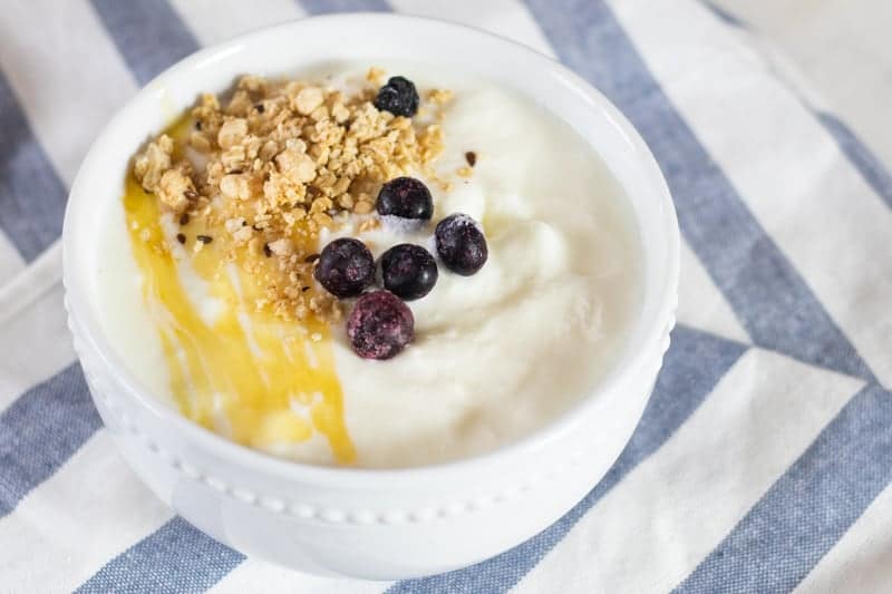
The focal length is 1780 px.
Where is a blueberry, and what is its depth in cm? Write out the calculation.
Position in the image: (380, 325)
Edge pixels: (361, 357), (396, 297)
Apparent size = sqrt((396 - 361)**2 + (357 - 297)**2) = 69 px
Actual size ~ 1.5 cm
Depth = focal length * actual size / apparent size = 1780 * 1.5 / 69 = 38.7 cm
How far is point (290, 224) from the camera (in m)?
0.413
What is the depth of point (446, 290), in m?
0.403
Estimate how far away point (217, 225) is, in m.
0.415
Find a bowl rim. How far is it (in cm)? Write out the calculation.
Position in the image: (357, 471)
Edge pixels: (67, 298), (678, 271)
Apparent size = sqrt((678 - 67)**2 + (298 - 271)**2) = 612 px
Actual size ~ 12.8 cm
Depth = focal length * actual size / apparent size = 1780 * 12.8 / 612 = 37.2 cm
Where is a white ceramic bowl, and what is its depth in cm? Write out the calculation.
Position in the image: (358, 496)
Edge pixels: (367, 576), (376, 15)
Apparent size = sqrt((376 - 367)**2 + (576 - 15)**2) = 561 px
Actual size ~ 12.0 cm
Depth = focal length * actual size / apparent size = 1780 * 12.0 / 561 = 38.1 cm
